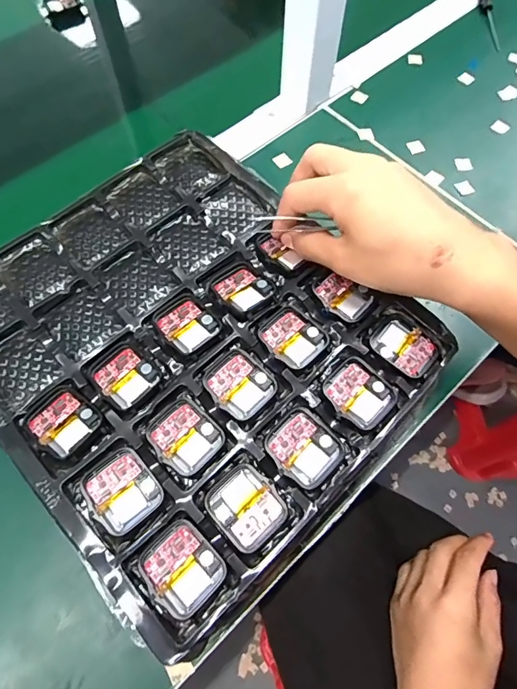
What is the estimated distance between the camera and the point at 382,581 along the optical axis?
0.392 metres

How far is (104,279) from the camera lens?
1.035ft

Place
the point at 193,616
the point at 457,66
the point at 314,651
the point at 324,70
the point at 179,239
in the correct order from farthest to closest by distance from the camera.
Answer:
the point at 457,66
the point at 324,70
the point at 314,651
the point at 179,239
the point at 193,616

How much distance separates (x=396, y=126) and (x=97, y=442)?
43.4 centimetres

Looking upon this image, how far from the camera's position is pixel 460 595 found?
33.7 cm

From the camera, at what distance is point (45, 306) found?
0.302m

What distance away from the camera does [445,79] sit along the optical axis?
0.498m

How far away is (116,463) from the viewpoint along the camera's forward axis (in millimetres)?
254

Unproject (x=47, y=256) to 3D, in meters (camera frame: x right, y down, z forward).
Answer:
(-0.162, -0.067, 0.323)

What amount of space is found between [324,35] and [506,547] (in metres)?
1.062

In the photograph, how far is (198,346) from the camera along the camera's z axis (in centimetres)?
28.9

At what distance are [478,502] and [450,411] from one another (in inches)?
8.44

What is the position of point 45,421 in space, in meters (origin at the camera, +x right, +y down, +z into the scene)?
(-0.133, 0.048, 0.263)

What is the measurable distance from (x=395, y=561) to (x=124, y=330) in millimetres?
338

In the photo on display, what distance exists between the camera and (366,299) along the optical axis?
0.305 metres

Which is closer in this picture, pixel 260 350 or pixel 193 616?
pixel 193 616

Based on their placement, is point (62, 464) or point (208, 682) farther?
point (208, 682)

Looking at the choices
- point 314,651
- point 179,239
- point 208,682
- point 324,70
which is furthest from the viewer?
point 208,682

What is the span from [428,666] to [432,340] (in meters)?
0.255

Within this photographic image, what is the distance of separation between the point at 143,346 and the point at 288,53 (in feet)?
1.120

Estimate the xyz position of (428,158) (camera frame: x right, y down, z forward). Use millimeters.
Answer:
(179, -196, 445)

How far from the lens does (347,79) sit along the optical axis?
0.668 m

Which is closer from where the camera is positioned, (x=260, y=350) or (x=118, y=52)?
(x=260, y=350)
